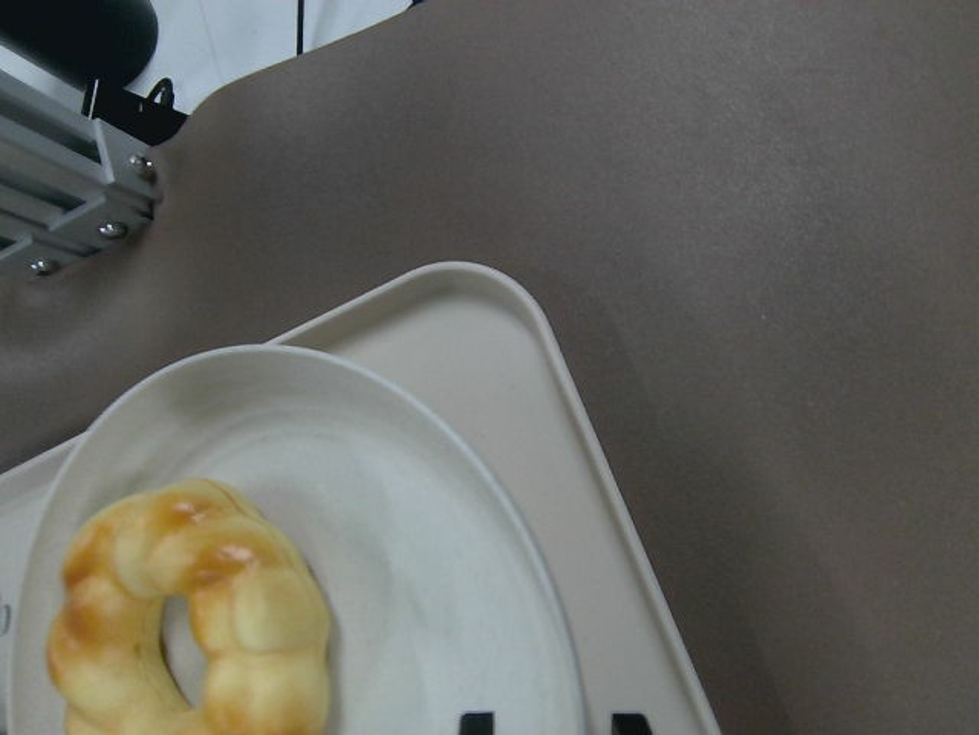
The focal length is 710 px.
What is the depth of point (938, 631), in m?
0.18
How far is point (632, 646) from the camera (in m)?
0.20
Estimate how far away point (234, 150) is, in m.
0.27
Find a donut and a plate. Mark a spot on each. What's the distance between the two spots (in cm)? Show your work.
Donut: pixel (191, 539), depth ~ 18.3 cm
Plate: pixel (419, 550), depth ~ 19.3 cm
Difference across the image ~ 5.8 cm
Depth difference = 19.3 - 18.3 = 1.0 cm
Straight-line distance = sqrt(difference across the image**2 + depth difference**2) = sqrt(5.8**2 + 1.0**2) = 5.9 cm
